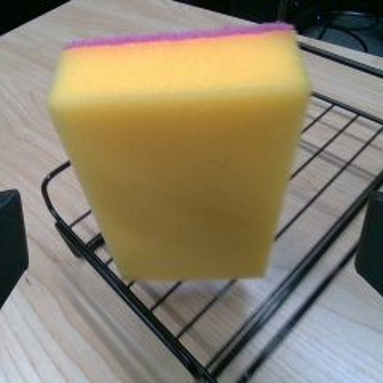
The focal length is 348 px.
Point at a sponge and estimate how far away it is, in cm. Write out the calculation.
Location: (184, 152)
Edge pixels: (74, 167), (295, 147)
Size in pixels = √((295 − 74)² + (167 − 147)²) = 222 px
Real size ≈ 6.7 cm
Distance from the camera = focal length × real size ÷ size in pixels = 348 × 6.7 ÷ 222 = 10.5 cm
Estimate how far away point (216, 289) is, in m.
0.202
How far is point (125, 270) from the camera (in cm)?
16.4
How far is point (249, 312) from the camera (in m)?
0.191
